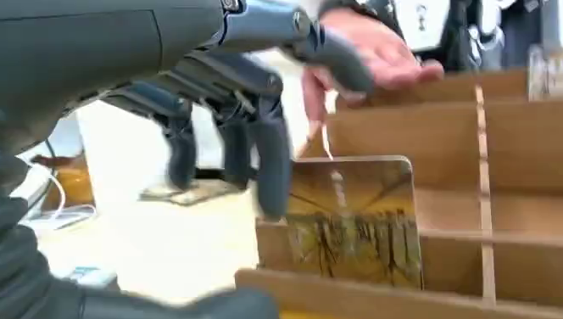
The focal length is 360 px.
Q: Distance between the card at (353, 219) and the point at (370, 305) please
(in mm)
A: Roughly 31 mm.
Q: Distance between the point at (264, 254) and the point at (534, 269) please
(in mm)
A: Roughly 105 mm.
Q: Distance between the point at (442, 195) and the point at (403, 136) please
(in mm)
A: Roughly 43 mm.
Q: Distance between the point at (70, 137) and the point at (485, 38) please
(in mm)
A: Roughly 1735 mm.
